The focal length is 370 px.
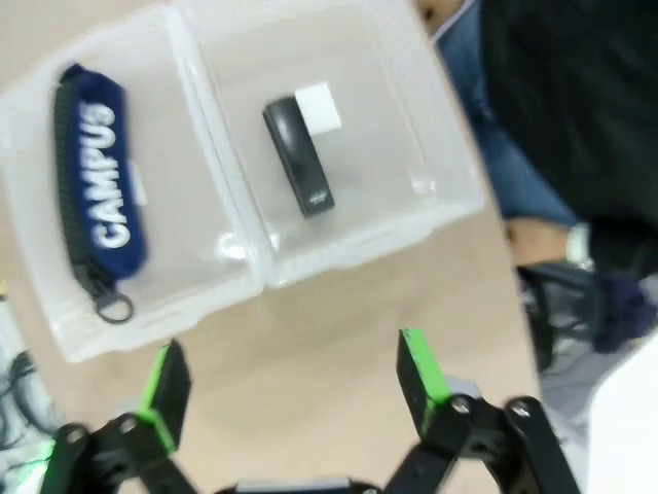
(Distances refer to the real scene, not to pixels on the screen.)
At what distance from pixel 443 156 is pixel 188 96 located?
0.876 ft

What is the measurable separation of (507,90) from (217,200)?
37.8 centimetres

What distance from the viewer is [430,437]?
3.54 inches

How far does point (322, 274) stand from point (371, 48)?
251 mm

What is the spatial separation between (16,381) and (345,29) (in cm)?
74.6

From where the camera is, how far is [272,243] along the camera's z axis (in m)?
0.372

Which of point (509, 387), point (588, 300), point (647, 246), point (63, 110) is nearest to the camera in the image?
point (63, 110)

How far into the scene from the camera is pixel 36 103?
0.957 ft

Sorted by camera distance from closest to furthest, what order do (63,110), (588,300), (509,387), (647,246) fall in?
1. (63,110)
2. (647,246)
3. (509,387)
4. (588,300)

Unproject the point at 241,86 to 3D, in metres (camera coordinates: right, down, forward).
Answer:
(-0.092, -0.173, 0.354)

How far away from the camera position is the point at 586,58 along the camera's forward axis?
0.272 meters

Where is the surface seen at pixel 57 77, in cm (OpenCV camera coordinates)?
(-28.0, -18.1, 27.9)

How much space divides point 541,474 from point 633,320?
1289 millimetres

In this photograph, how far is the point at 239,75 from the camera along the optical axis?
35.2 centimetres

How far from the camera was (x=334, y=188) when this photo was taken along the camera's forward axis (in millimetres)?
376

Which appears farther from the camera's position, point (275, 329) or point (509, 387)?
point (509, 387)

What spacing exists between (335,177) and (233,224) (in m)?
0.113

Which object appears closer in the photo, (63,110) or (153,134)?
(63,110)

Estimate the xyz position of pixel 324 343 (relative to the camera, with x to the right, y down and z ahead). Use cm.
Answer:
(-0.6, 9.5, 39.2)

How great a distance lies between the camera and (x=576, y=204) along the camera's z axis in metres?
0.396

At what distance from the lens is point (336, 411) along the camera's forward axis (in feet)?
1.315

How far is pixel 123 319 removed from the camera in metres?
0.312

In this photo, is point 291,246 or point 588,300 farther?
point 588,300
